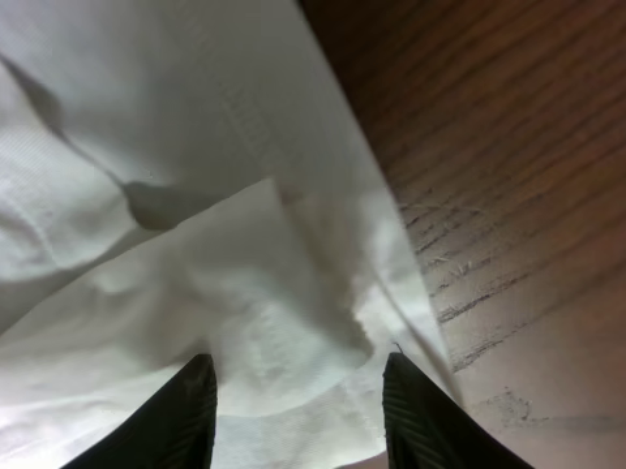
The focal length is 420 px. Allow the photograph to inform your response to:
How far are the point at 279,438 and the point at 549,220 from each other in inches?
4.09

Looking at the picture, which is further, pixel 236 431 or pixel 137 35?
pixel 236 431

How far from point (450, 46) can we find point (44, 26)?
8.8 cm

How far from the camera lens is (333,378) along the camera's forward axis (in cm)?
12.3

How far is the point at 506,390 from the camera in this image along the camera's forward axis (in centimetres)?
13.3

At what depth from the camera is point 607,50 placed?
0.302ft

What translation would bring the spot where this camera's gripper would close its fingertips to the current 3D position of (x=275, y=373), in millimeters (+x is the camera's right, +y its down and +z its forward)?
(-7, 5, 24)

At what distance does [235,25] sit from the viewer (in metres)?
0.090

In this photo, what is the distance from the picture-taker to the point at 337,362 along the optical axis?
0.120 metres

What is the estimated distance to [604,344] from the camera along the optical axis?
125mm

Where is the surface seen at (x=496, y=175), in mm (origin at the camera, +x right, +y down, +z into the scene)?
(44, -14, 104)

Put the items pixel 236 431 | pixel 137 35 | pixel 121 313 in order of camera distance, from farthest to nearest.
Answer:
pixel 236 431 > pixel 121 313 > pixel 137 35

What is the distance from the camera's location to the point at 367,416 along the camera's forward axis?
13.4 cm

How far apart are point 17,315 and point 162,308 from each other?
0.046 meters

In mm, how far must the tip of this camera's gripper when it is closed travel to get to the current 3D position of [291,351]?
21

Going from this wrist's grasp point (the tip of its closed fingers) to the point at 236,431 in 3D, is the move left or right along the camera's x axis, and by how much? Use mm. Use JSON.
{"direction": "left", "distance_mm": 21}

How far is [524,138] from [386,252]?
0.042 meters

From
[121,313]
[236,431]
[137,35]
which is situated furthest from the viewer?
[236,431]

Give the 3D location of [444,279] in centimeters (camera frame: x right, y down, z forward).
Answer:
(3.6, 1.2, 11.6)

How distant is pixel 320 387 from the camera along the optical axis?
0.124 metres

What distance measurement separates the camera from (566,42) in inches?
3.59

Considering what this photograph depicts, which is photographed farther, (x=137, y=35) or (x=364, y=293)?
(x=364, y=293)

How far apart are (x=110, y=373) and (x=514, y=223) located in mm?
115

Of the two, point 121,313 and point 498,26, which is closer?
point 498,26

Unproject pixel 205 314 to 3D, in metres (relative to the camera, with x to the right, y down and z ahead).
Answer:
(-0.028, 0.021, 0.111)

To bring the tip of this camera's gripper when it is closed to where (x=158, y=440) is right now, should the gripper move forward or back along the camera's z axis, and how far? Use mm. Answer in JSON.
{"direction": "back", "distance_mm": 36}
